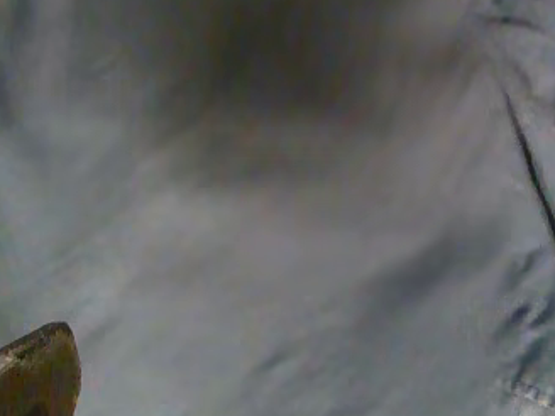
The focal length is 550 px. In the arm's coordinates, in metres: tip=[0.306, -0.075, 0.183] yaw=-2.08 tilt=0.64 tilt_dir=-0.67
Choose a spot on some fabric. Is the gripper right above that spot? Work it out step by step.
Fabric: pixel (366, 203)
Spot straight below the gripper: (300, 307)
Error right in the image ≈ 0.033 m
Error up in the image ≈ 0.053 m
Image right, in the arm's axes = (cos(yaw), sin(yaw)) = (cos(-2.08), sin(-2.08)) = (-0.487, -0.873)
Image up, in the arm's axes = (-sin(yaw), cos(yaw)) = (0.873, -0.487)
Move = error right · image right + error up · image up = 0.033 · (-0.487, -0.873) + 0.053 · (0.873, -0.487) = (0.030, -0.055) m
Target = tip + move = (0.306, -0.075) + (0.030, -0.055) = (0.336, -0.130) m
Length of the move = √(0.030² + (-0.055)²) = 0.063 m
Lined up (within 0.02 m)? 0.063 ≥ 0.02, so no
